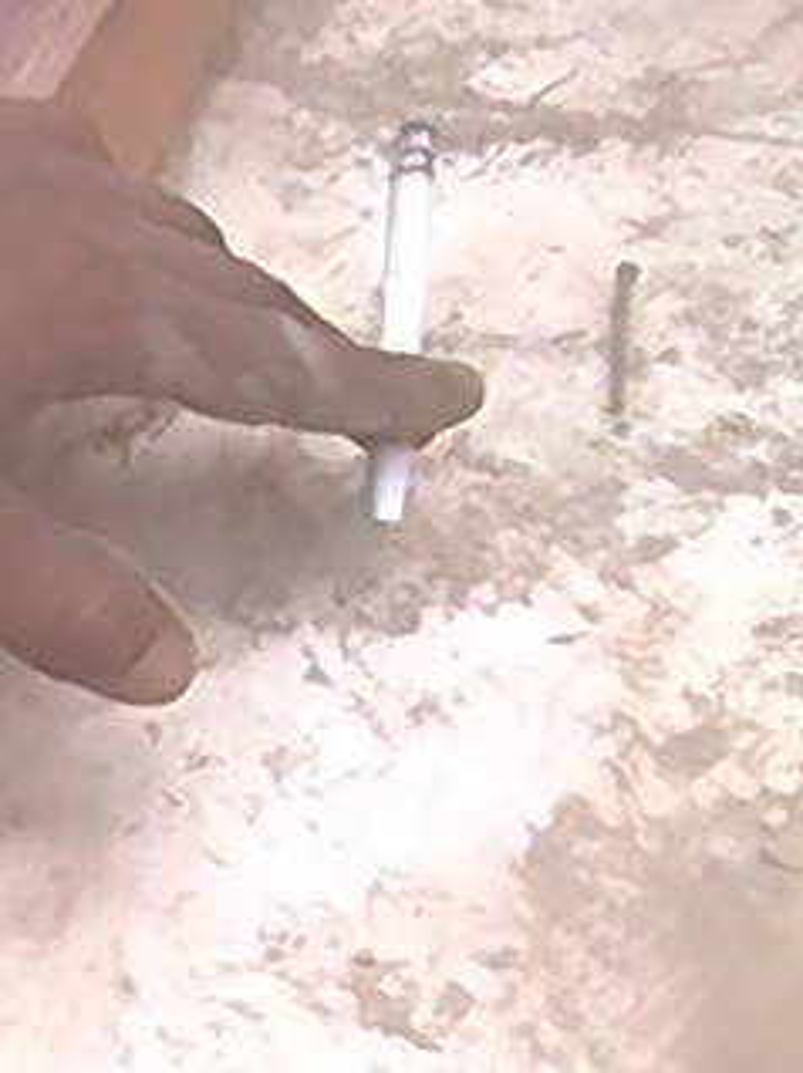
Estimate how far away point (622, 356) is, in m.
0.460
